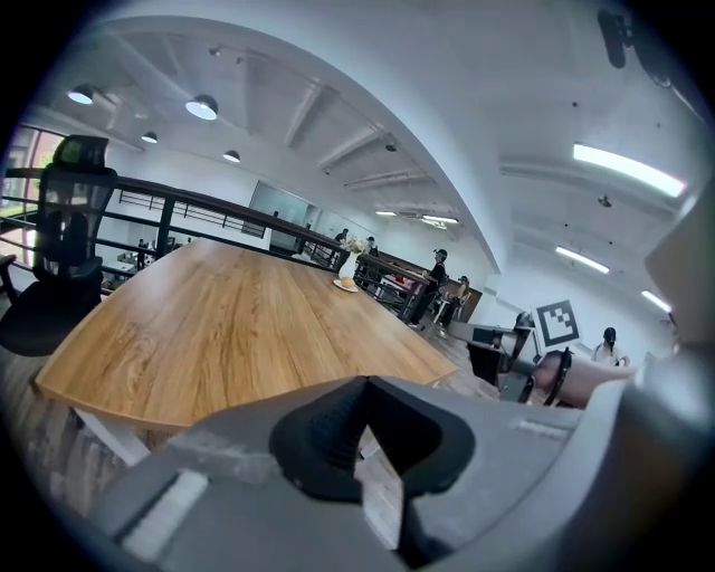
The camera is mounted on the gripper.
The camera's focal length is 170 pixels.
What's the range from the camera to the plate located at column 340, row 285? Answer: 0.947 m
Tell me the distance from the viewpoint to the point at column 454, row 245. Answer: 4.901 m
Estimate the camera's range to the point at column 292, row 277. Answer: 0.764 m
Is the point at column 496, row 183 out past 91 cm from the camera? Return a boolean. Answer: True
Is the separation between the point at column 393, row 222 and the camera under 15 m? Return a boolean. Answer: True
